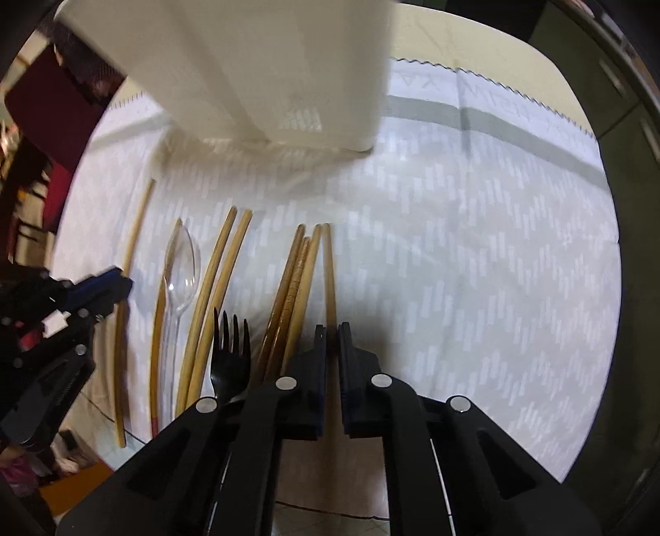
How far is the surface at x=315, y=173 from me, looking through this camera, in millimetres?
136 millimetres
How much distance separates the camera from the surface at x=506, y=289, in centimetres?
11.8 centimetres
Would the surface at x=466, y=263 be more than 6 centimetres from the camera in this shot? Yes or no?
yes
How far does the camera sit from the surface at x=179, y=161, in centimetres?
15.1 centimetres
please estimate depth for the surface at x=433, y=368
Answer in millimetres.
118 millimetres
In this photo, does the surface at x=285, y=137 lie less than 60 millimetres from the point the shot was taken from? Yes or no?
no
